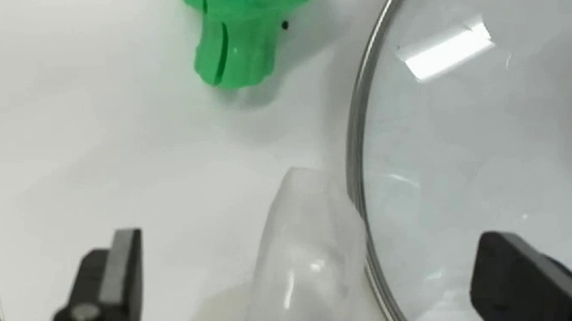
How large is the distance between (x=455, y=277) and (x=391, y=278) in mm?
24

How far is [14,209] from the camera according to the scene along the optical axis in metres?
0.25

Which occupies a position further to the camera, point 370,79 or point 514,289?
point 370,79

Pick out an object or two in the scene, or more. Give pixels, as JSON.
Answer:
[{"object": "glass lid", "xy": [496, 174]}]

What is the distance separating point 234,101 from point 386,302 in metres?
0.10

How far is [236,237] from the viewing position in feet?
0.83

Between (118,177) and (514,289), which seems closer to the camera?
(514,289)

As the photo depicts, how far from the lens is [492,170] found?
0.807 ft

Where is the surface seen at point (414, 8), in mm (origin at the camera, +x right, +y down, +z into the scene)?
(45, -55, 238)

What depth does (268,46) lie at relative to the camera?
0.22 meters

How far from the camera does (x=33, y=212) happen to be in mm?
251

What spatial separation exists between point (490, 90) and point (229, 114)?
95 millimetres

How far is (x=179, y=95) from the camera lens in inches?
9.65

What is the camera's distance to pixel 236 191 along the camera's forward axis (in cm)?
25.0

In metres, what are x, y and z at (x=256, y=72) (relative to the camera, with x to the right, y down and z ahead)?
(-0.011, -0.031, 0.222)

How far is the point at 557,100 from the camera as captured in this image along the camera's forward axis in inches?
9.56

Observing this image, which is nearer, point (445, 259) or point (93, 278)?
point (93, 278)

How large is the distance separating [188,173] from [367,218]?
72 millimetres
